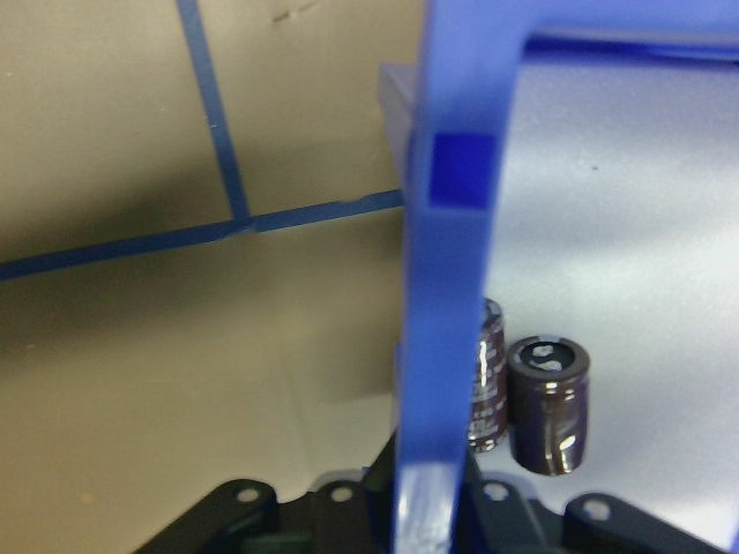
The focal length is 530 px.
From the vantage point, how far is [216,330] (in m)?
0.325

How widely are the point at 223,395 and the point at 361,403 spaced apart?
0.089 meters

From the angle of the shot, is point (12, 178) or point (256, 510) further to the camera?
point (12, 178)

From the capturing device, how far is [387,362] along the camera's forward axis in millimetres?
342

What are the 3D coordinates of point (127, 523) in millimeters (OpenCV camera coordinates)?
(-168, 168, 364)

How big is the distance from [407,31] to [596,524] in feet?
0.833

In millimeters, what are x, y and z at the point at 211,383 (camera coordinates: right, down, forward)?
(-102, 67, 336)

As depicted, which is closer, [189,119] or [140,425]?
[189,119]

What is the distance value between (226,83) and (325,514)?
0.795 ft

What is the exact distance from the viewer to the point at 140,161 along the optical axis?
290 mm

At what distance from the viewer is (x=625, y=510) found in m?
0.101

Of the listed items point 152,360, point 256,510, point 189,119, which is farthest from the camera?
point 152,360

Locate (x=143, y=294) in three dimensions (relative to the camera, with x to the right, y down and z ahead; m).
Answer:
(-0.136, 0.010, 0.314)

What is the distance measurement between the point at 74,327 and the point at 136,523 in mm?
148

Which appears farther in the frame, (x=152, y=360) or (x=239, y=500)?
(x=152, y=360)

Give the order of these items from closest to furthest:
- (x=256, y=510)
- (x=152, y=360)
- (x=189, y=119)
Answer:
(x=256, y=510)
(x=189, y=119)
(x=152, y=360)

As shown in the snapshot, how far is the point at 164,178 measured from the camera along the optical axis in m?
0.294

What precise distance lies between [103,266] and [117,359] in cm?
6.0

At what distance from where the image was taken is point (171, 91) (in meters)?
0.281

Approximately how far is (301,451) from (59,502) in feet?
0.536

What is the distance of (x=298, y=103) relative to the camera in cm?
28.8

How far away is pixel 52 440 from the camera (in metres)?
0.338

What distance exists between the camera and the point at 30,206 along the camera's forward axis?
29.3cm
